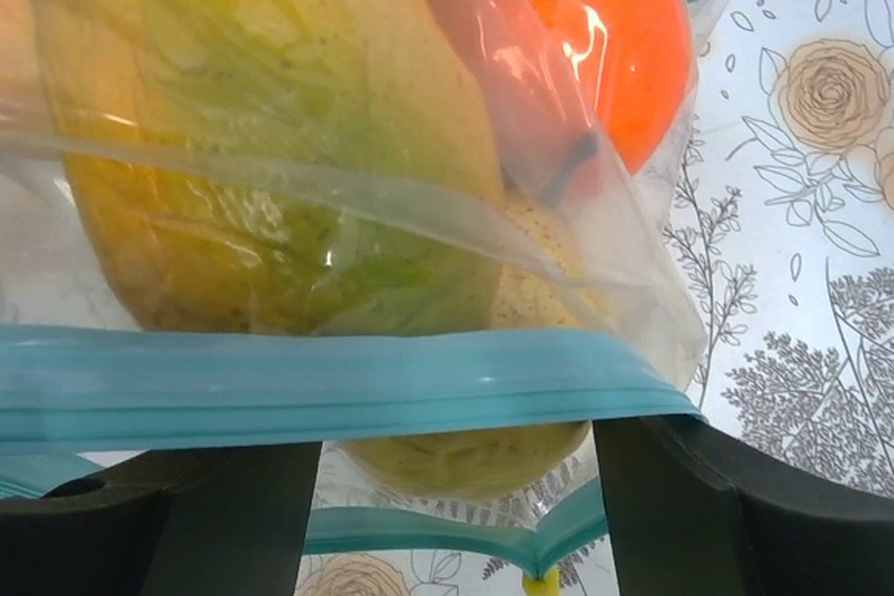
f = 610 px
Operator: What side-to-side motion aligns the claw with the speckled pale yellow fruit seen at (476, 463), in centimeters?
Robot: 0.4 cm right
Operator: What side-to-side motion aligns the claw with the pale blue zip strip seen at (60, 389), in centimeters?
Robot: 5.5 cm left
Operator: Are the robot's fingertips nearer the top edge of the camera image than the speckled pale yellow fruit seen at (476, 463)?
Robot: yes
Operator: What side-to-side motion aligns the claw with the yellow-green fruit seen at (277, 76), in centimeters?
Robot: 3.3 cm left
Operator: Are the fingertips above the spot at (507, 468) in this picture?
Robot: yes
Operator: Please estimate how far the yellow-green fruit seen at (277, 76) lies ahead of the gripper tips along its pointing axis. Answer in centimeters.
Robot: 2.0 cm
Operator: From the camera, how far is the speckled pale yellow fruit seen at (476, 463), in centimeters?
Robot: 13.0 cm
